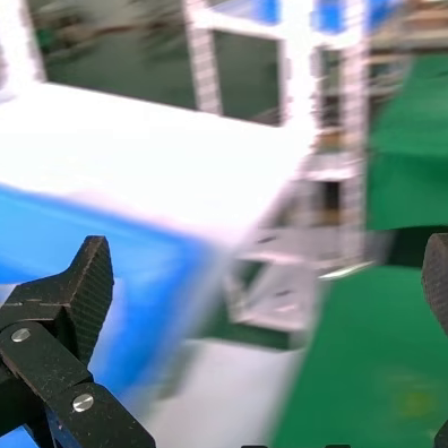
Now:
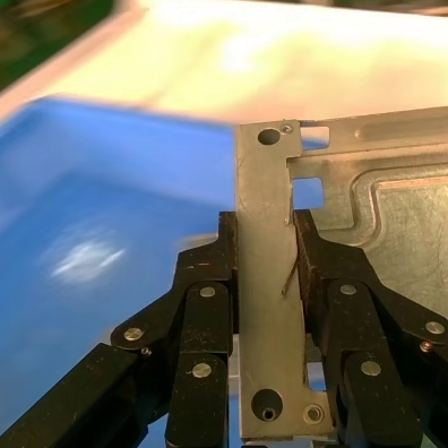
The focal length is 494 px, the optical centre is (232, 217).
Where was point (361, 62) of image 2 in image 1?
[200, 161]
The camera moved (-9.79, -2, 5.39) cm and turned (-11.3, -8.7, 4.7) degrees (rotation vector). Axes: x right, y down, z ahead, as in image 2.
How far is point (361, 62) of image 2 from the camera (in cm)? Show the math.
Match in image 1: (200, 161)
Lens distortion: small
With the camera's turn undone = (200, 161) rotated by (11.3, 8.7, -4.7) degrees = (267, 58)
Parallax in x = 267 - 361 = -94 px
Pixels from centre = 267 - 232 = 35 px
Depth = (focal length × move right - pixels from centre × move ahead) / parallax = (494 × (-9.79) - 35 × 5.39) / (-94) = (-4836.26 - 188.65) / (-94) = -5024.91 / (-94) = 53.5 cm
